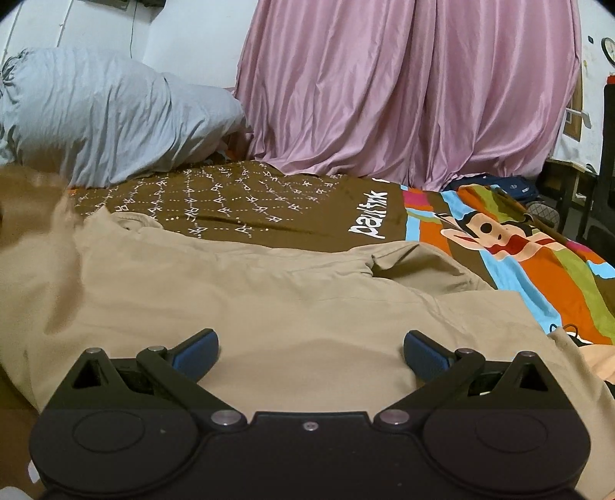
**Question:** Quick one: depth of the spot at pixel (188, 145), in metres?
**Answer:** 0.805 metres

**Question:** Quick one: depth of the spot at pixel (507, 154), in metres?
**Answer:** 1.076 metres

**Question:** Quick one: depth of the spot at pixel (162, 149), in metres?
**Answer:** 0.735 metres

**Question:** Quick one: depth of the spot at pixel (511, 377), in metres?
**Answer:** 0.063 metres

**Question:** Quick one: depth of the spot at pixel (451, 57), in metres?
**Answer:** 0.950 metres

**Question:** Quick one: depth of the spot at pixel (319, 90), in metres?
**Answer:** 0.975 metres

